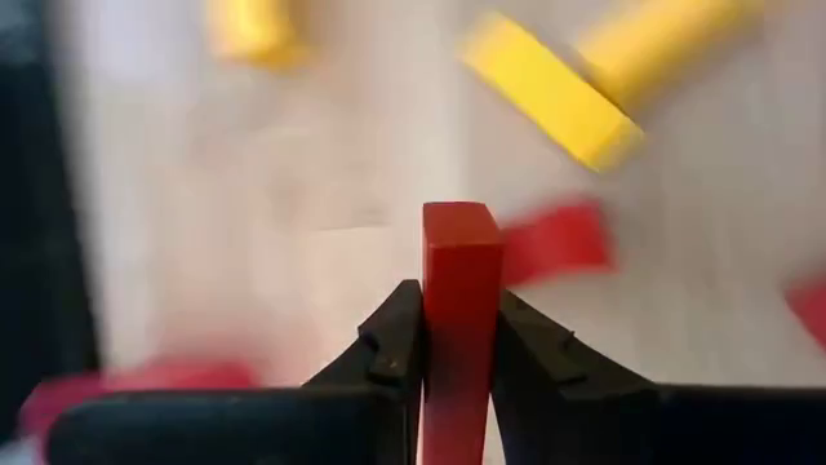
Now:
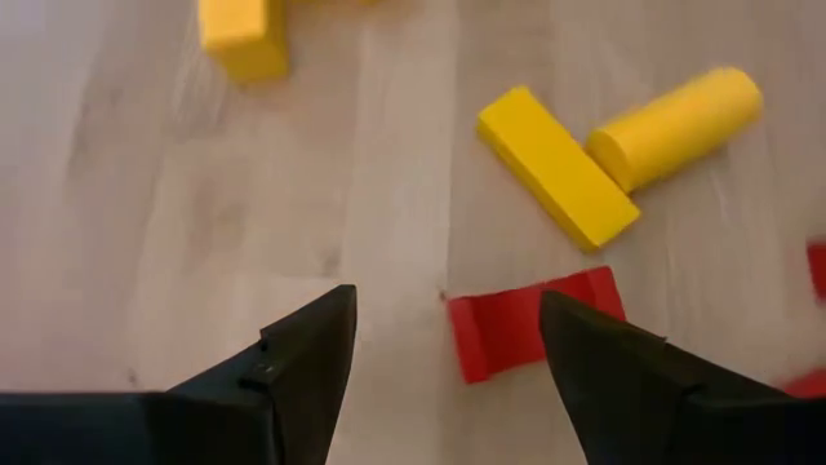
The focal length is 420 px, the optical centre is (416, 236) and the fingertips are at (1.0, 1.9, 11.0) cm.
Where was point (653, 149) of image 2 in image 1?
[636, 58]
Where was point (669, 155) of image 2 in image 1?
[656, 60]
